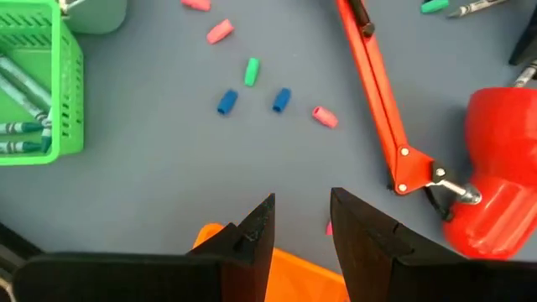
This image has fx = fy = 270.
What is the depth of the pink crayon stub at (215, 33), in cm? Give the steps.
True span ~ 2.5 cm
Endpoints: (207, 39), (230, 24)
Span in pixels = sqrt((230 - 207)**2 + (39 - 24)**2) = 27 px
Depth = focal length * true span / span in pixels = 270 * 2.5 / 27 = 25.0 cm
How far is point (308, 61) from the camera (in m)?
0.26
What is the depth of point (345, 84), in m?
0.26
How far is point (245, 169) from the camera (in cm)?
24.7
